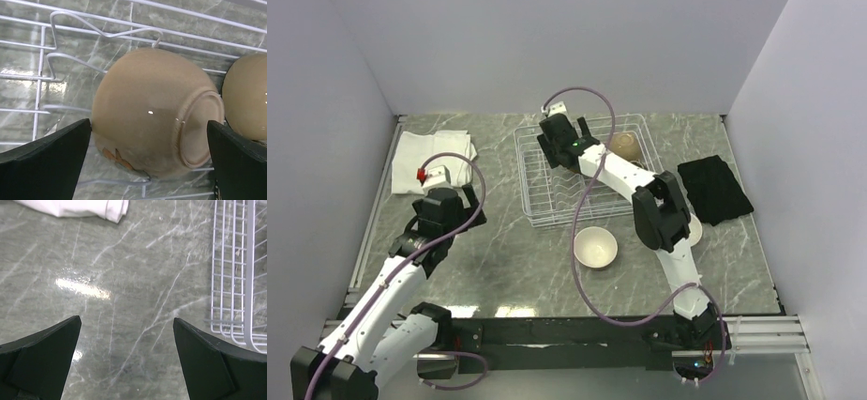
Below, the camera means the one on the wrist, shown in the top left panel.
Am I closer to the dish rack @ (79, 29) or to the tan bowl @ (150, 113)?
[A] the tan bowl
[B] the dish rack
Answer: [A]
